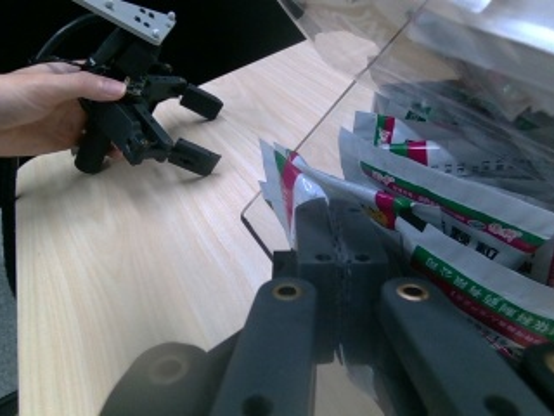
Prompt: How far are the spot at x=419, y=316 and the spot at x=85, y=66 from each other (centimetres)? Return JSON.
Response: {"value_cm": 32.4}

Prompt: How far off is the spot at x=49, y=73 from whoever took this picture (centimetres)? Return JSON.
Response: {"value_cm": 29.3}

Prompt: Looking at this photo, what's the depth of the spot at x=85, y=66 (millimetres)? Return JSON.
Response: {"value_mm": 302}

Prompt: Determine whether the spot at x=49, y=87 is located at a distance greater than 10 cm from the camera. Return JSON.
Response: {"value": true}

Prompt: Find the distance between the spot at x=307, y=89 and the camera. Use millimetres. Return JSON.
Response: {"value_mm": 409}

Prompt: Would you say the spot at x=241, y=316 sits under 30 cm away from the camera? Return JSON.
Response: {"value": true}

